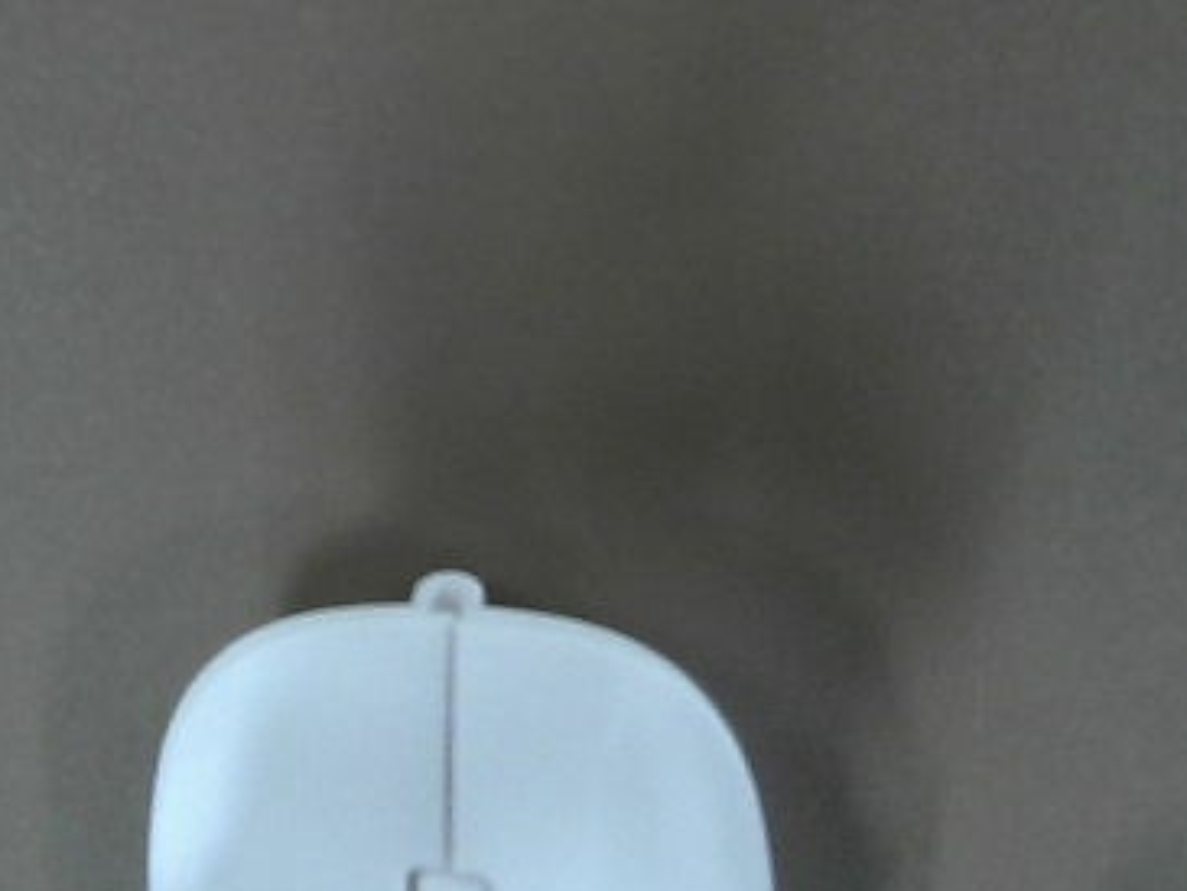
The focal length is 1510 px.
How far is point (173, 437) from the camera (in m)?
0.141
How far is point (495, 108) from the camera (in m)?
0.123
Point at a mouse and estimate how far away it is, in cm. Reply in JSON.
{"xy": [453, 830], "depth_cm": 13.1}
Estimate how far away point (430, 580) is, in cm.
13.8
